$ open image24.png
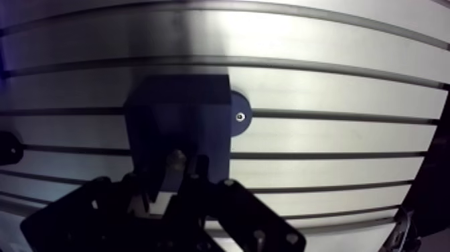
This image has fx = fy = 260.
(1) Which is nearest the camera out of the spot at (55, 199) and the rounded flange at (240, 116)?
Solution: the rounded flange at (240, 116)
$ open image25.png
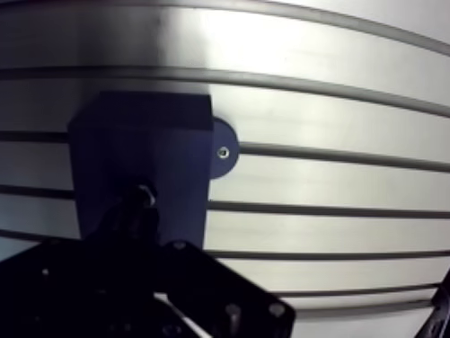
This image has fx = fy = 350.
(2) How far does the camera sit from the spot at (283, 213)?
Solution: 27.7 cm
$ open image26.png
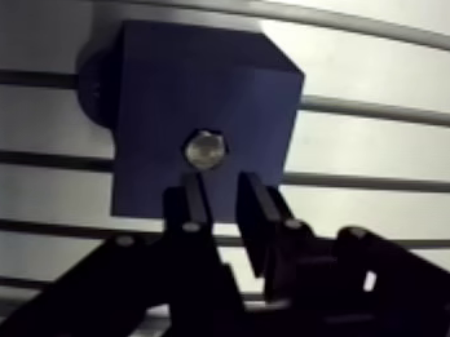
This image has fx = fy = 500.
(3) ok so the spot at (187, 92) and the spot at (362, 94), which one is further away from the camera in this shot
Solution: the spot at (362, 94)
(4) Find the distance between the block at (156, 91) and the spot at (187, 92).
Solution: 1.2 cm
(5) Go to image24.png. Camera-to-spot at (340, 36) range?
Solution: 20.8 cm
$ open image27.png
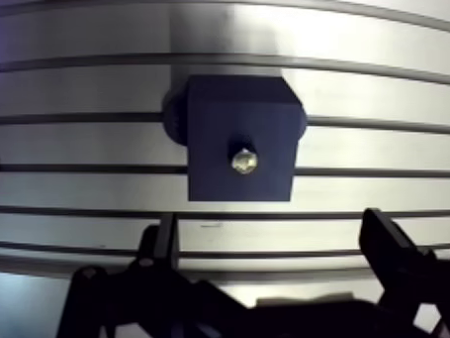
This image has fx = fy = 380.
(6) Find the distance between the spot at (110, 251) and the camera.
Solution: 38.6 cm
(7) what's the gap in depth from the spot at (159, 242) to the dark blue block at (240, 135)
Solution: 11.1 cm
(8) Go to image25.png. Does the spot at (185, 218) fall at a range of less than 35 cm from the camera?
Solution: yes
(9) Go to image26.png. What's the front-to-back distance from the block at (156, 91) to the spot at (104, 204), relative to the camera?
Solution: 10.3 cm
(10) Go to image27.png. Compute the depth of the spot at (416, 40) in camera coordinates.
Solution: 28.7 cm
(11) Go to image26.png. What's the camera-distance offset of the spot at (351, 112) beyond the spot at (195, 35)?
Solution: 6.9 cm
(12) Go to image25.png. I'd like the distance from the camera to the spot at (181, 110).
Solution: 19.3 cm
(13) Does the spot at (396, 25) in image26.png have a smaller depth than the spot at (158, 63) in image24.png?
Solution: no
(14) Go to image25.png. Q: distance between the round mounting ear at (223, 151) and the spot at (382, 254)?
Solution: 20.0 cm
